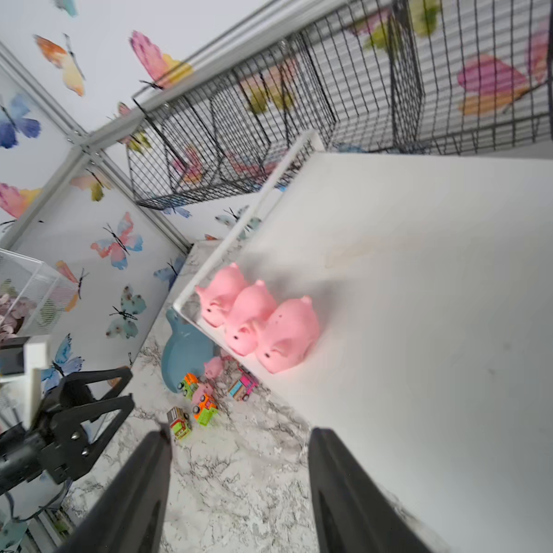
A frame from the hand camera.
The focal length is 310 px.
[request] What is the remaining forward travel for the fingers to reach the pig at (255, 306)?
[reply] 118 mm
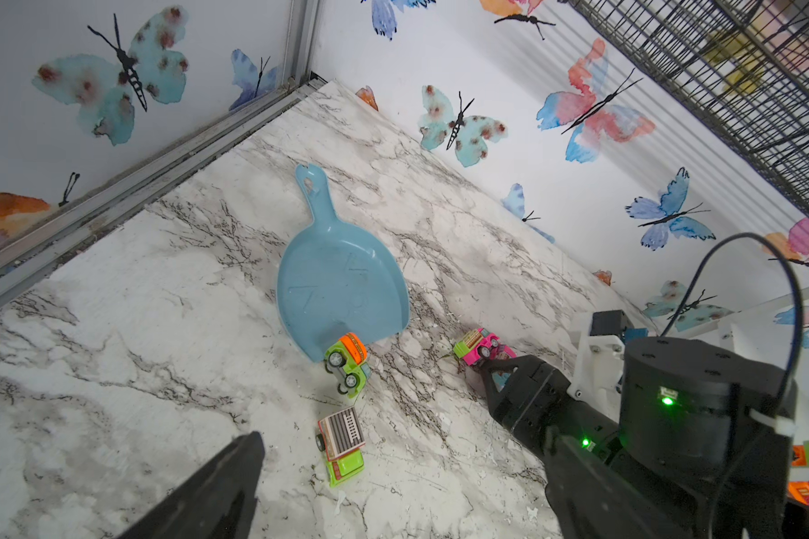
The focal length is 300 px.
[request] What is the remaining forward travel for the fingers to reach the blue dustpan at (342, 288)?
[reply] 230 mm
